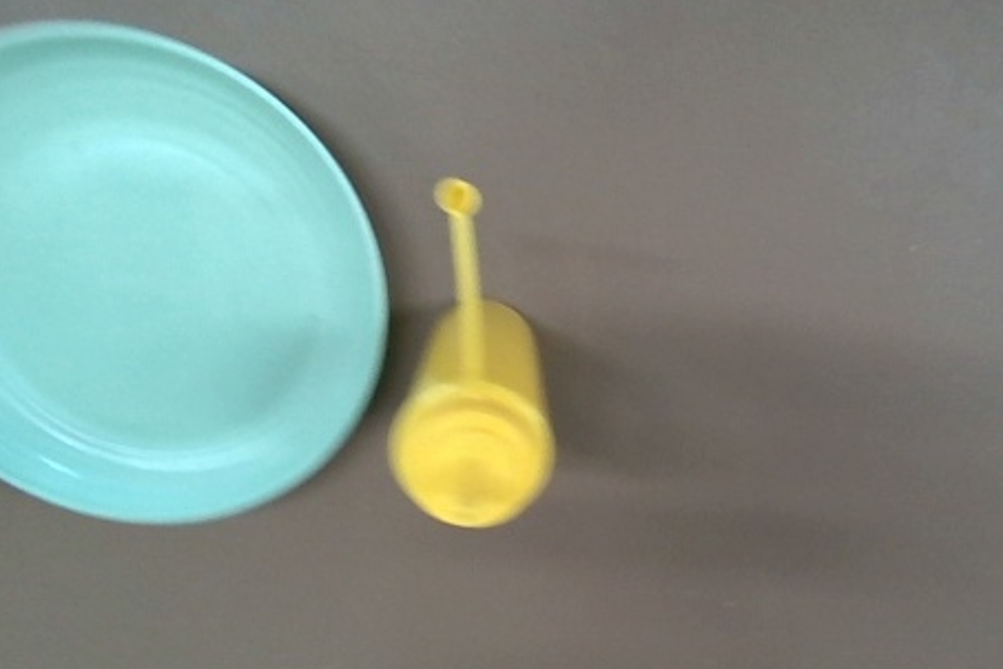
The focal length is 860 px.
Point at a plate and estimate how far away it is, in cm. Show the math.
Pixel: (151, 278)
Endpoints: (152, 34), (152, 521)
Apparent span = 521 - 34 = 487 px
Actual span: about 19.8 cm
Depth = focal length * actual span / apparent span = 860 * 19.8 / 487 = 35.0 cm
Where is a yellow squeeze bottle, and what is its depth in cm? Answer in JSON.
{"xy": [472, 435], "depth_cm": 25.1}
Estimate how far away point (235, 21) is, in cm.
33.7
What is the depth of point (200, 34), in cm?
33.7
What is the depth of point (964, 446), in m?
0.45
